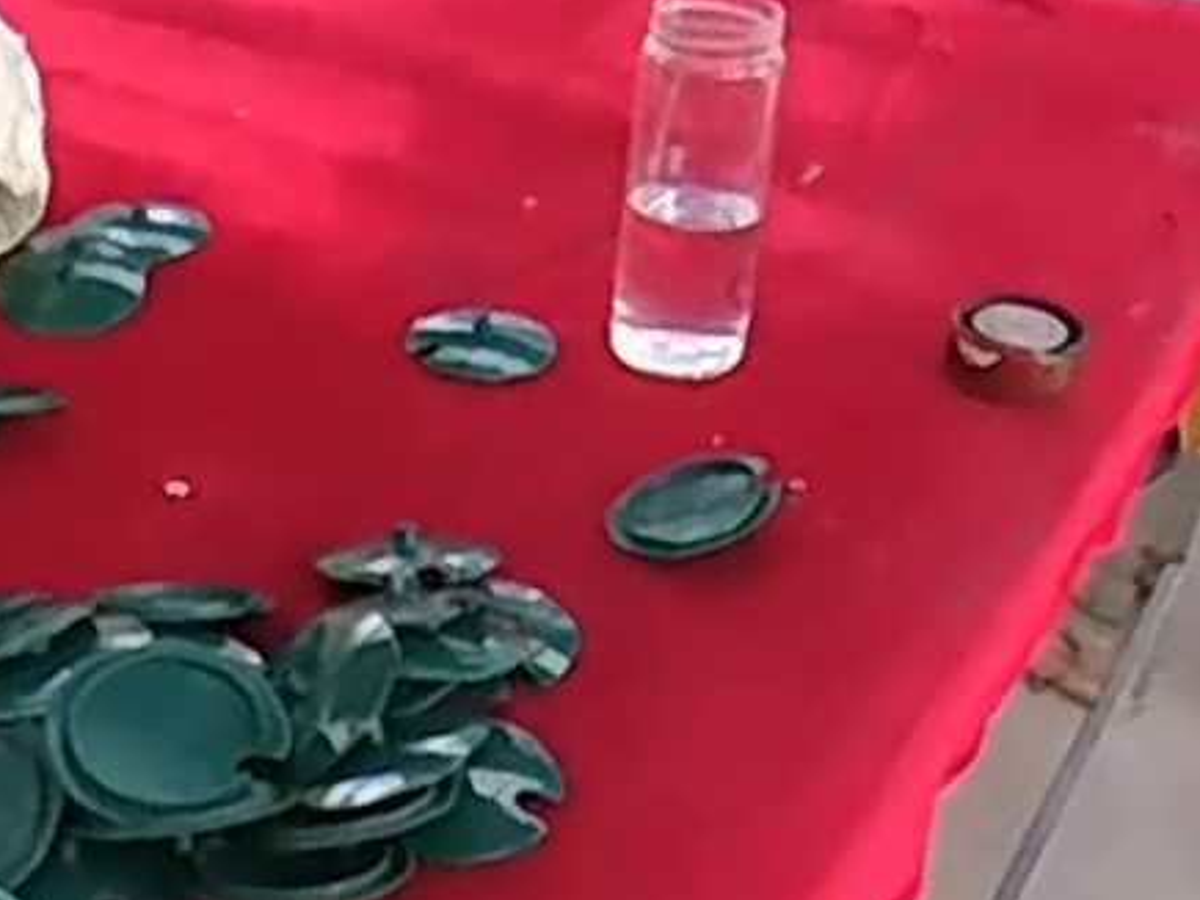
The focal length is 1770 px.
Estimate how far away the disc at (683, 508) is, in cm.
78.4
